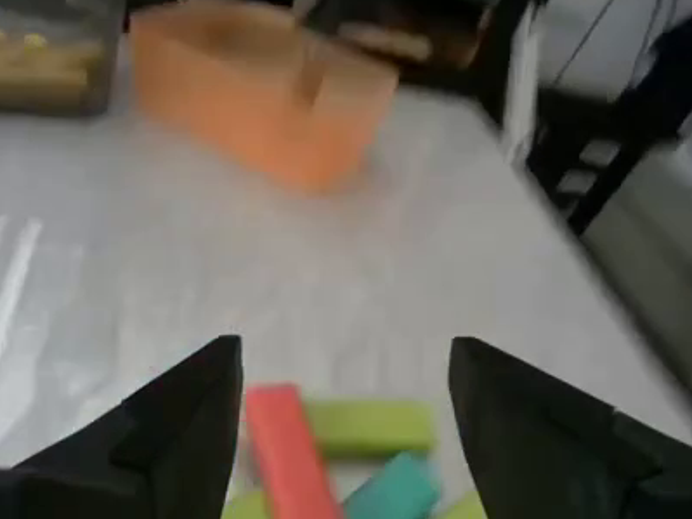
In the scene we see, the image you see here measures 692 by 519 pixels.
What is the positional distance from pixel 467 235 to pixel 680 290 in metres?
1.90

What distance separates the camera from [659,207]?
2.52 m

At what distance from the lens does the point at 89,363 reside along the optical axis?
0.824 feet

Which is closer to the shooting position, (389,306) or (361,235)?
(389,306)

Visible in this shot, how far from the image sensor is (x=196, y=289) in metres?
0.31

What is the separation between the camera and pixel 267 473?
0.22 metres

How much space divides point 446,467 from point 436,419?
2.7cm

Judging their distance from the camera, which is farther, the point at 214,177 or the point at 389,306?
the point at 214,177

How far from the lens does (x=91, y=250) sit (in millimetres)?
305

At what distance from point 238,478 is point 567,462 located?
0.19m

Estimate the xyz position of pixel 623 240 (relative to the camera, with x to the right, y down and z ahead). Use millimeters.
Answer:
(1007, -69, 2185)

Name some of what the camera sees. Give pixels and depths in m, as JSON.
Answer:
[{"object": "red block", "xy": [292, 497], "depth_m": 0.210}]

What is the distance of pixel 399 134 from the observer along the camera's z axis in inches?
21.41

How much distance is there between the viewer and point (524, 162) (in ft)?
1.90

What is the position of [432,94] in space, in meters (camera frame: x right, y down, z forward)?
(0.095, -0.186, 0.650)

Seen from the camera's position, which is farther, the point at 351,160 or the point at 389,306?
the point at 351,160

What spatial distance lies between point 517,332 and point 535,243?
117 mm

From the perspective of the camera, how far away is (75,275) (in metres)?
0.29
